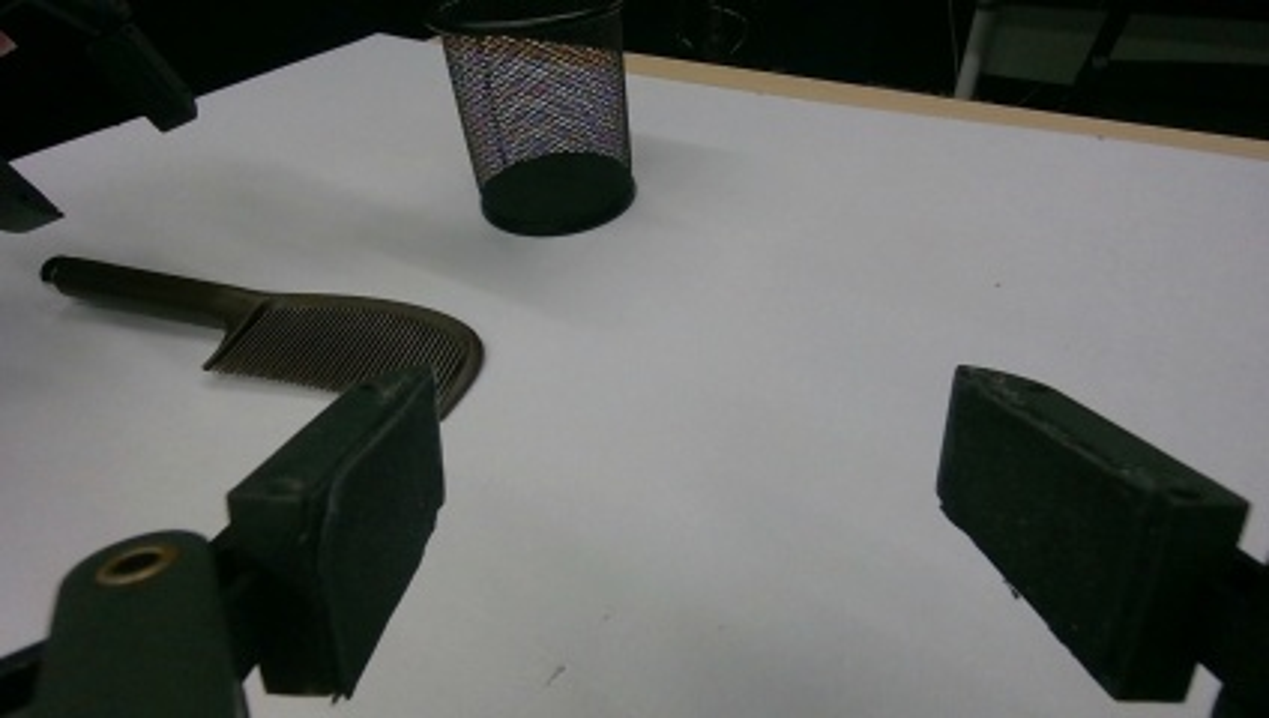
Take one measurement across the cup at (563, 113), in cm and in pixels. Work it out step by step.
True span ≈ 7.6 cm
Endpoints: (463, 121), (627, 109)
Apparent span = √((627 − 463)² + (121 − 109)²) = 164 px
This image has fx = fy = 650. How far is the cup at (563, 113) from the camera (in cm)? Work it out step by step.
Depth = focal length × true span ÷ apparent span = 650 × 7.6 ÷ 164 = 30.1 cm
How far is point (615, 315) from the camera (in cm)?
27.0
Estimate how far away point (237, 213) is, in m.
0.362
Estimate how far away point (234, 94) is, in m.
0.513
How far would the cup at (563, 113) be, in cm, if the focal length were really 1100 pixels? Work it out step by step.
Depth = focal length × true span ÷ apparent span = 1100 × 7.6 ÷ 164 = 51.0 cm
